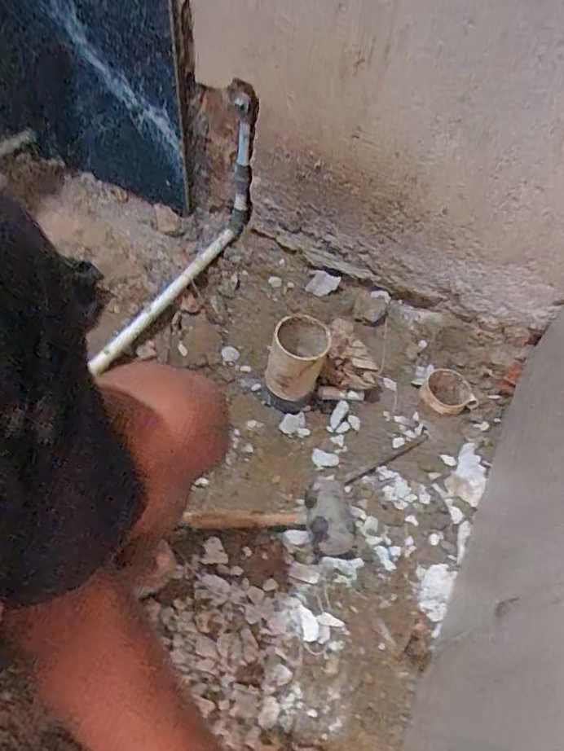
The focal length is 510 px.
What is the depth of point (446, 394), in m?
0.981
